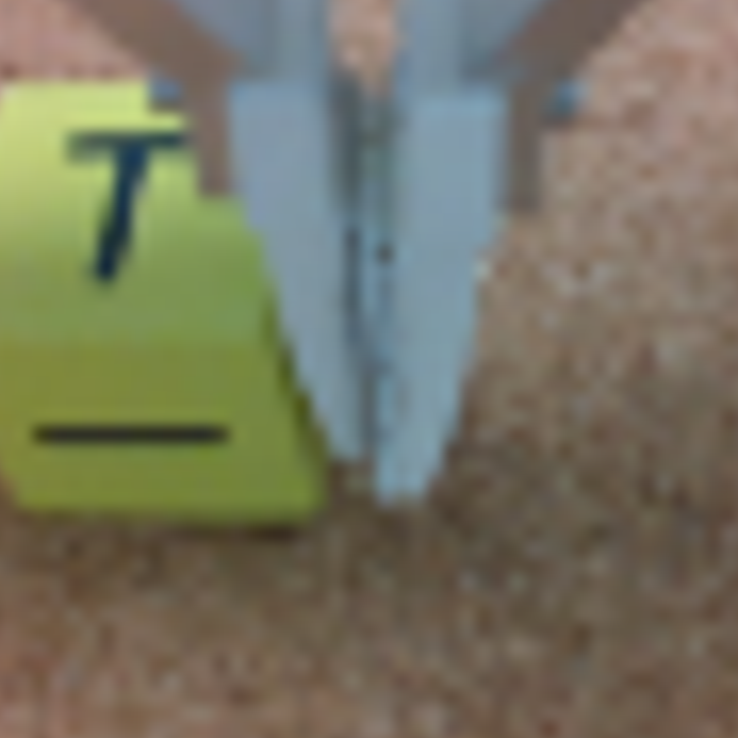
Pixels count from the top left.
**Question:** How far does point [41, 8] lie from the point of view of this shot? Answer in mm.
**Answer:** 247 mm

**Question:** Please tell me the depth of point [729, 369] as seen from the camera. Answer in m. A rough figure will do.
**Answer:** 0.20 m

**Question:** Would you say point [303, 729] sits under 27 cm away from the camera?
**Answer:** yes

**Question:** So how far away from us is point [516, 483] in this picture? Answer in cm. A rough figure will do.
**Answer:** 19 cm

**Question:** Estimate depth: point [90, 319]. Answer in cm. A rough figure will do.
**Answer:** 18 cm

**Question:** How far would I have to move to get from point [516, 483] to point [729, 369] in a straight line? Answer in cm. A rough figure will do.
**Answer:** 3 cm

